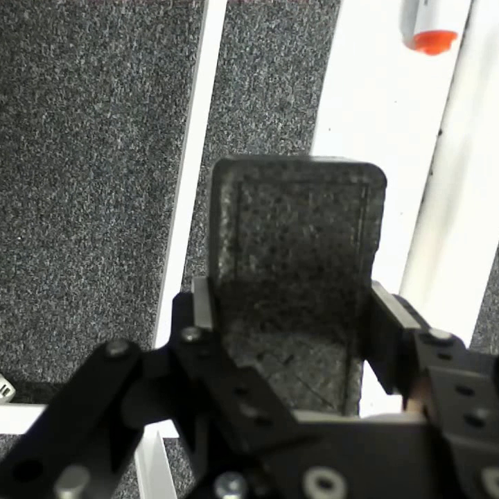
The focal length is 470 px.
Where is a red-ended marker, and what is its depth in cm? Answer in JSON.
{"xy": [439, 21], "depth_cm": 20.7}
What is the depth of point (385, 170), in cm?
22.8
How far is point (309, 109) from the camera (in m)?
1.017
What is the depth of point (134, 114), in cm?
94.1
